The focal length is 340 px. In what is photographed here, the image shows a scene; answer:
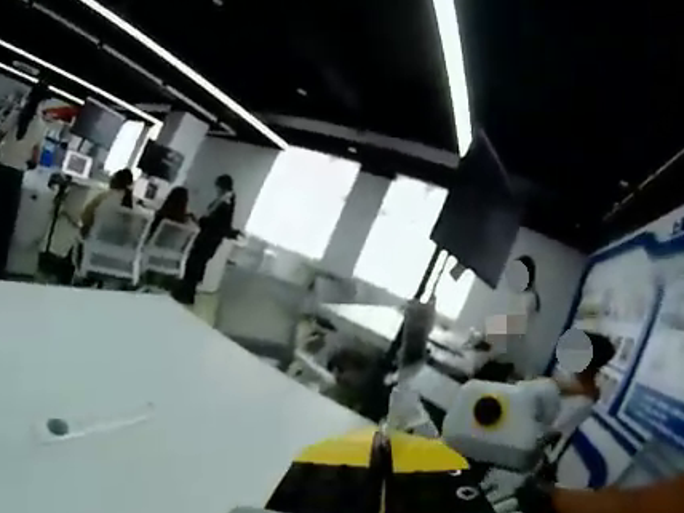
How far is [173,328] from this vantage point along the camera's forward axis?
36.05 inches

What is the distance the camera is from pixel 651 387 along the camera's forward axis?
4.077 ft

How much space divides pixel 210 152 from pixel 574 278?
6.363m

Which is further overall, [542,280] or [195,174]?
[195,174]

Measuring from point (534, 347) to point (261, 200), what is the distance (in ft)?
15.252

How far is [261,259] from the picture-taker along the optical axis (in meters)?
4.398

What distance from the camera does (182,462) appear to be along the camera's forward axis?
16.57 inches

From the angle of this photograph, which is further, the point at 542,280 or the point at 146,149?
the point at 542,280

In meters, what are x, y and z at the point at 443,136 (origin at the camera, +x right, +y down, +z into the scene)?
(1.133, -1.390, 3.595)

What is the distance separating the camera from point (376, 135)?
14.093ft

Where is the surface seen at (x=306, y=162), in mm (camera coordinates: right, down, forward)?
(-605, -1528, 5356)

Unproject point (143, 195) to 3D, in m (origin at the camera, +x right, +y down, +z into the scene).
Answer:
(-2.136, -0.655, 3.120)

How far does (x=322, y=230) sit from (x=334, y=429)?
4.400 meters

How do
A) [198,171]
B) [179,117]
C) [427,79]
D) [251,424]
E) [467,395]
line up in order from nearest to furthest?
[467,395], [251,424], [427,79], [179,117], [198,171]

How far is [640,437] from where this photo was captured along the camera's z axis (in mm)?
1108

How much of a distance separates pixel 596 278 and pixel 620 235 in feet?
2.016

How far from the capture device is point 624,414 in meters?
1.396

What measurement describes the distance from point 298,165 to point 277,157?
0.427 metres

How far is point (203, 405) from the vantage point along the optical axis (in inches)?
24.29

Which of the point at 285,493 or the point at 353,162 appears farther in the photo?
the point at 353,162

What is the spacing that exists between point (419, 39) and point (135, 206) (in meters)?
2.557

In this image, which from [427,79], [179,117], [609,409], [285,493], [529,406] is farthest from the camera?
[179,117]

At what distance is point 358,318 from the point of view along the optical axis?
240.3 cm
